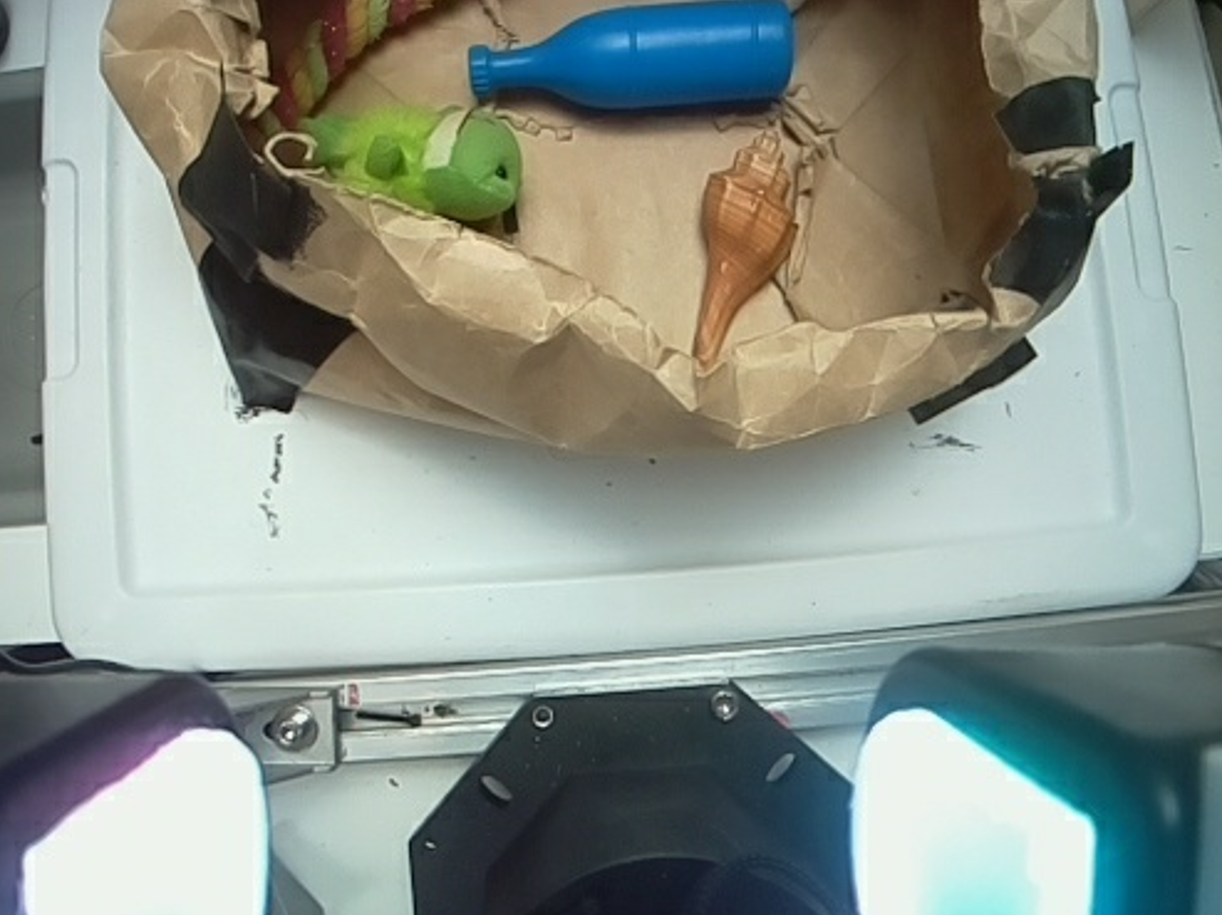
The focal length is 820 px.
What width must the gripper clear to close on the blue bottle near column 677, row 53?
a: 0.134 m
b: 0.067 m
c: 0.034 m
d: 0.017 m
c: 0.034 m
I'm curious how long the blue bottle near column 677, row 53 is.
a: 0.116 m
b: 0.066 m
a: 0.116 m
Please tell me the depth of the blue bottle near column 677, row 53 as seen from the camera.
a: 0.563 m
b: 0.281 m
b: 0.281 m
